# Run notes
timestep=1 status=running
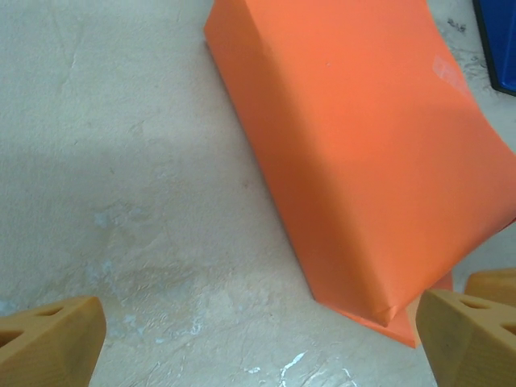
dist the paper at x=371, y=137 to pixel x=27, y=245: 20 centimeters.
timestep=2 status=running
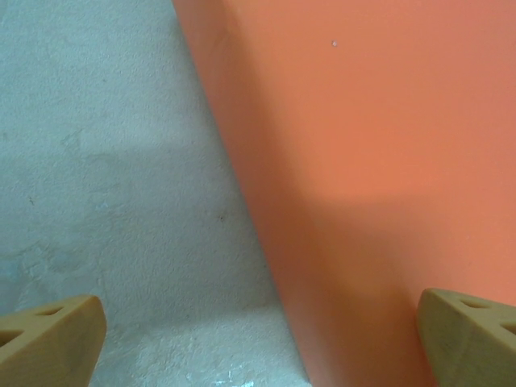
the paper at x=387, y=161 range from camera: 11 centimeters.
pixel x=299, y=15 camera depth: 11 centimeters.
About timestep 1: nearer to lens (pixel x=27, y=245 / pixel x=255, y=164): Pixel x=27, y=245.
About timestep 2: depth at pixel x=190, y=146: 16 centimeters.
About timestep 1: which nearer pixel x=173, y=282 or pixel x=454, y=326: Pixel x=454, y=326.
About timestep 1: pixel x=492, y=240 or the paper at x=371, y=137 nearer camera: The paper at x=371, y=137.
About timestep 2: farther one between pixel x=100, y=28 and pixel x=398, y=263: Pixel x=100, y=28.
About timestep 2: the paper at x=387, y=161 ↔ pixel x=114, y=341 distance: 14 centimeters.
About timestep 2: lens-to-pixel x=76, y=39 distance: 16 centimeters.
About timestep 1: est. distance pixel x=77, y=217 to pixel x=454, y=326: 18 centimeters.
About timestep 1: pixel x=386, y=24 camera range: 21 centimeters.
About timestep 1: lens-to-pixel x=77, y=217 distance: 18 centimeters.
